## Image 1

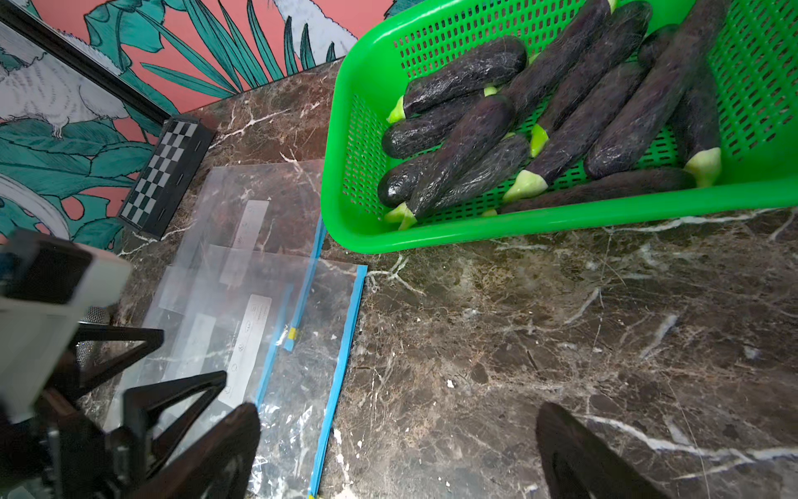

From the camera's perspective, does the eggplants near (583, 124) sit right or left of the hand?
Right
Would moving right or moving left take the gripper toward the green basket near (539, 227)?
Right
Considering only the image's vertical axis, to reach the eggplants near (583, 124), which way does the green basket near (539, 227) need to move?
Up
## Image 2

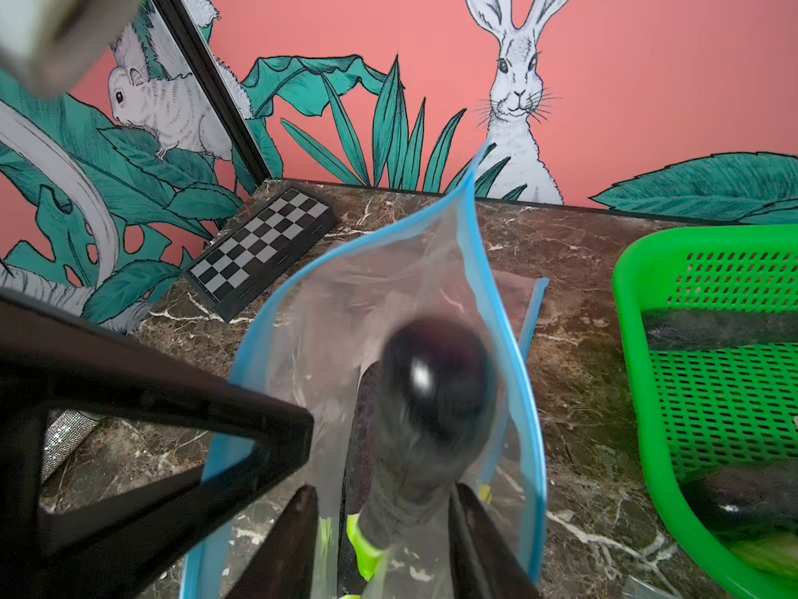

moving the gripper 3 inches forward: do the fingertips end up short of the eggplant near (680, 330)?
Yes
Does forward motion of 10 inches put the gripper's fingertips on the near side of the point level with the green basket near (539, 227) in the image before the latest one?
No
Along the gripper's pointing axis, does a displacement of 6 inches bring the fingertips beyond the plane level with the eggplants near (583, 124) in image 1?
No
